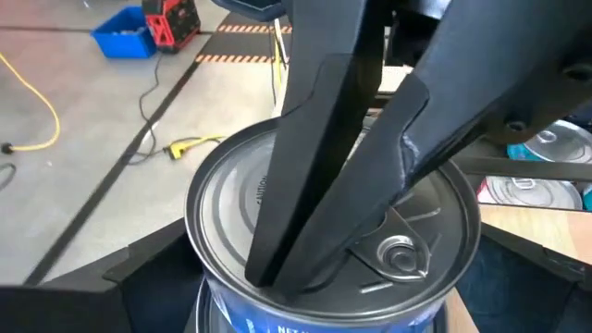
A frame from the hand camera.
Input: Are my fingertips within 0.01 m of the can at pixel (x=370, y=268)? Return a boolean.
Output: false
